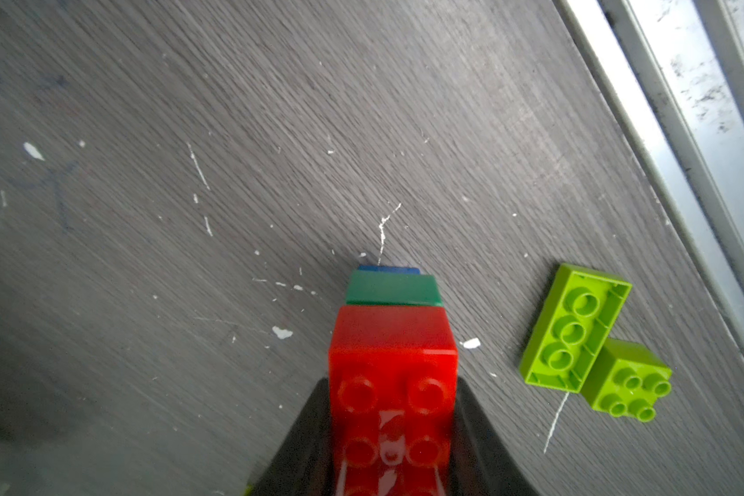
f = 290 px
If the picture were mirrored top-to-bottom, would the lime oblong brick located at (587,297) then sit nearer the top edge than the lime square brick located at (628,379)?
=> no
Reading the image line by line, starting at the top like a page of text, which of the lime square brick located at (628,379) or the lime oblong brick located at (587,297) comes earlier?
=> the lime oblong brick
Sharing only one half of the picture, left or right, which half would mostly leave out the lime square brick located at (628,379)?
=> left
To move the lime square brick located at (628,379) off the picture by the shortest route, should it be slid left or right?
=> right
